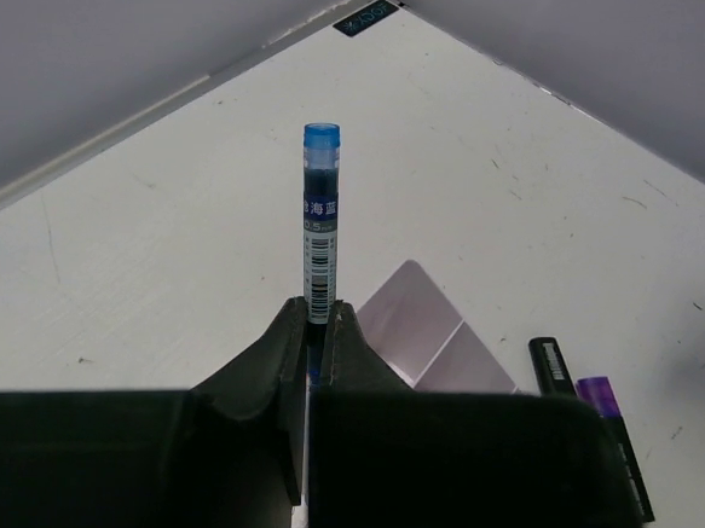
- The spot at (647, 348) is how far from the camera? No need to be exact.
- 43 cm
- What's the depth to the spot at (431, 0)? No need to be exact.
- 69 cm
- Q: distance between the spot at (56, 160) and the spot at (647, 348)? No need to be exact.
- 59 cm
